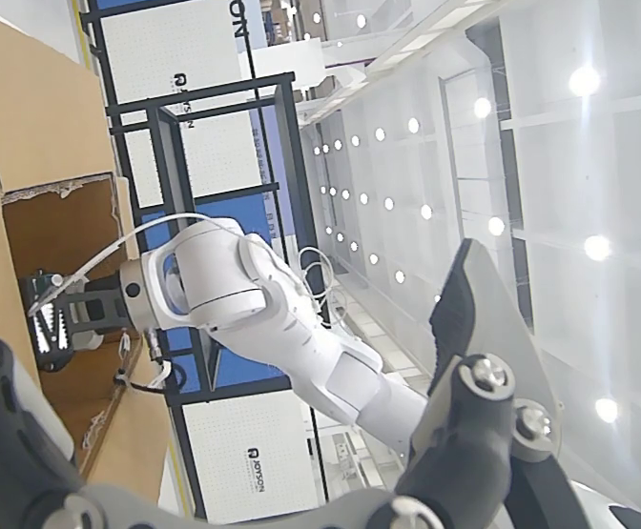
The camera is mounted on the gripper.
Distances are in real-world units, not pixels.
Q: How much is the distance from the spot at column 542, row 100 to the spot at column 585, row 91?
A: Somewhere around 0.42 meters.
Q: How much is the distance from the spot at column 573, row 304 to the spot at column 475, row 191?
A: Somewhere around 1.62 meters.
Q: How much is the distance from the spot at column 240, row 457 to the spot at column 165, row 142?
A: Somewhere around 3.11 meters.
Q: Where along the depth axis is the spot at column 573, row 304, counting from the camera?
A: Looks like 5.14 meters.
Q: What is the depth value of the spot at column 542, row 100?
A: I'd estimate 4.88 meters.
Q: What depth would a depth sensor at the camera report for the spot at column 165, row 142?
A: Looks like 1.11 meters.
